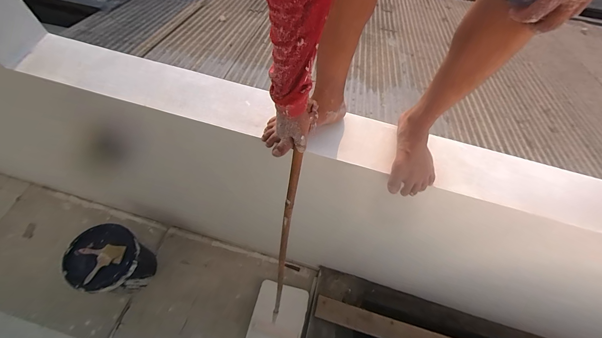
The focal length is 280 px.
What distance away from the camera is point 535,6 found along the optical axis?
355mm

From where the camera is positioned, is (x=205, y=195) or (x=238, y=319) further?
(x=238, y=319)

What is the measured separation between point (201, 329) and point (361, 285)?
96.7 centimetres

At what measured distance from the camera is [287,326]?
1496mm

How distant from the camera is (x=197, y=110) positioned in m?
0.70

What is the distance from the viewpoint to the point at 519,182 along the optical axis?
0.67 m

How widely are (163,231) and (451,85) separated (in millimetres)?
1744

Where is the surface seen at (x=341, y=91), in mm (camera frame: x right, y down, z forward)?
(95, -185, 657)

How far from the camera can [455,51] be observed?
0.52 meters

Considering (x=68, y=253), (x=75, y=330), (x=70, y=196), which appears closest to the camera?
(x=68, y=253)

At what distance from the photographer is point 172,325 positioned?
1.50m

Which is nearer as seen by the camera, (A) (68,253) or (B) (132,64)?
(B) (132,64)

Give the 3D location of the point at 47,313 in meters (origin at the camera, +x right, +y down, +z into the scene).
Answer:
(-1.367, 0.777, 1.488)

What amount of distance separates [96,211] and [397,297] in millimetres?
1963

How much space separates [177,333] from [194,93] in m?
1.37

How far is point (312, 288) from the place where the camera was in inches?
63.85

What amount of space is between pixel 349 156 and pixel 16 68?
0.87 m

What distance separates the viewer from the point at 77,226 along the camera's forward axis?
170.4 centimetres

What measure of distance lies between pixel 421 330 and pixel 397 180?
136.2 centimetres

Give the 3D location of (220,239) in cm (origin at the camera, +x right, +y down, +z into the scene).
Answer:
(-51.8, 45.1, 177.1)

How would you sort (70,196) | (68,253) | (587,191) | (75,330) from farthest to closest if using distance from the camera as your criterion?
(70,196), (75,330), (68,253), (587,191)

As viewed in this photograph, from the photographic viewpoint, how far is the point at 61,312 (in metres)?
1.51

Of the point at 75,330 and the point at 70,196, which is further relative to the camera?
the point at 70,196
